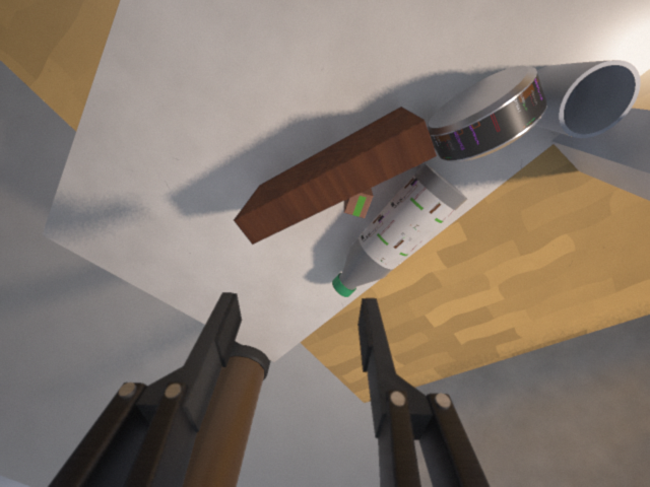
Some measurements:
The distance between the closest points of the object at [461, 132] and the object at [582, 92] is 0.4 cm.
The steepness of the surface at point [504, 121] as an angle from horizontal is 1 degree.
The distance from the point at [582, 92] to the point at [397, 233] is 20.2 cm.
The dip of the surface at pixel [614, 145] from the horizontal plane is 90 degrees.
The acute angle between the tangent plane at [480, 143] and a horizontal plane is 25 degrees.
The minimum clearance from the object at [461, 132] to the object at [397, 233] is 1.3 cm.
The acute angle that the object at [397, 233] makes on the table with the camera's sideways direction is 55 degrees.
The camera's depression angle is 58 degrees.
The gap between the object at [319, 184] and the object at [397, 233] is 2.7 cm.
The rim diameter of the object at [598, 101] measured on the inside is 4.6 cm.
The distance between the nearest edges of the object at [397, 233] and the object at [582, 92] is 8.4 cm.
